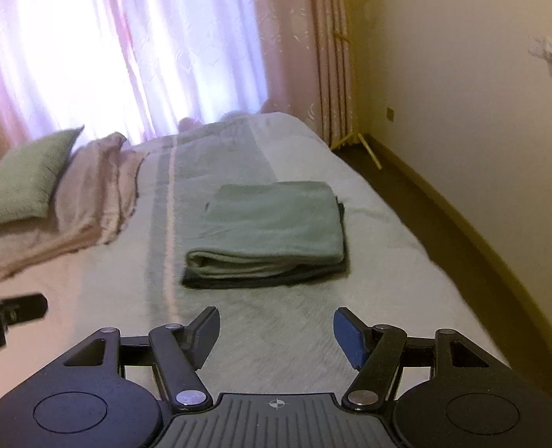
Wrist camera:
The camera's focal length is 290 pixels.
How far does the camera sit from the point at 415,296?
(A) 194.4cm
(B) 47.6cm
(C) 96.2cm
B
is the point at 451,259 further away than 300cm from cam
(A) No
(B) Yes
A
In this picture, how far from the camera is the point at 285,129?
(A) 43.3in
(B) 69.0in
A
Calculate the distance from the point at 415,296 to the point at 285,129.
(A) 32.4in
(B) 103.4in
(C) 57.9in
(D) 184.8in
A
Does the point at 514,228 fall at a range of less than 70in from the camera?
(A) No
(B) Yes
B
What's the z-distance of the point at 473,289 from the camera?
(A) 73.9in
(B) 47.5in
B
